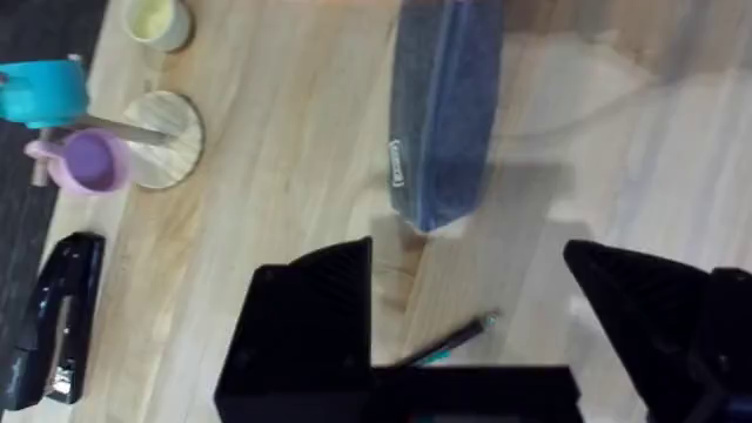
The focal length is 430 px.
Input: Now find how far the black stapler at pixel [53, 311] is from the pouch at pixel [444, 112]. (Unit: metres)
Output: 0.43 m
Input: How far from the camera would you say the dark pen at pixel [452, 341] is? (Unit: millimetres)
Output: 378 mm
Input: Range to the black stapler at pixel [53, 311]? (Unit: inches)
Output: 17 in
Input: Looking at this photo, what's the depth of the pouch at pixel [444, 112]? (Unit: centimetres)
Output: 30 cm
